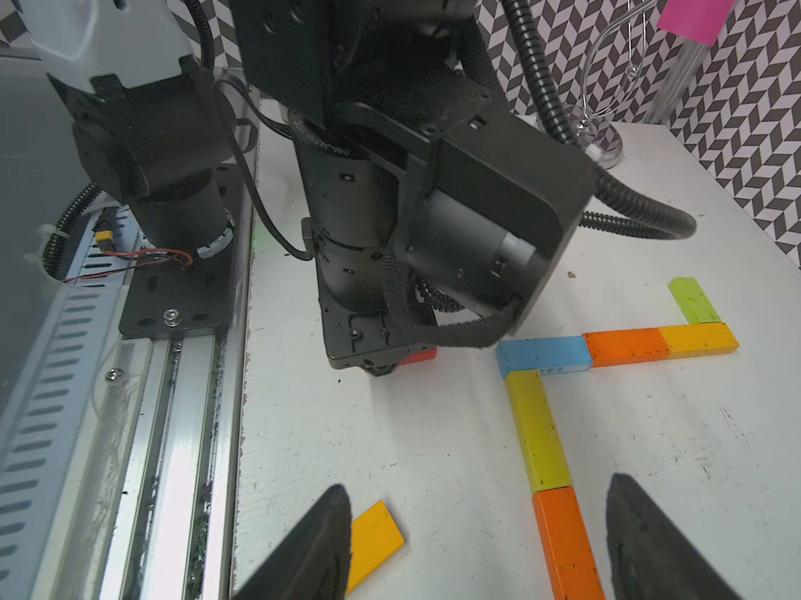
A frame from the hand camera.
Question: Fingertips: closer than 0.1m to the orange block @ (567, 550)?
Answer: No

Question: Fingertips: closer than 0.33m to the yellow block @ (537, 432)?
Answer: Yes

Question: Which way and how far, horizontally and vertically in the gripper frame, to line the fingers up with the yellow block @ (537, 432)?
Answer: Right: 0.063m, down: 0.143m

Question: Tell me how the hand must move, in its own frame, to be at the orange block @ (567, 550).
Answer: Right: 0.073m, down: 0.175m, forward: 0.093m

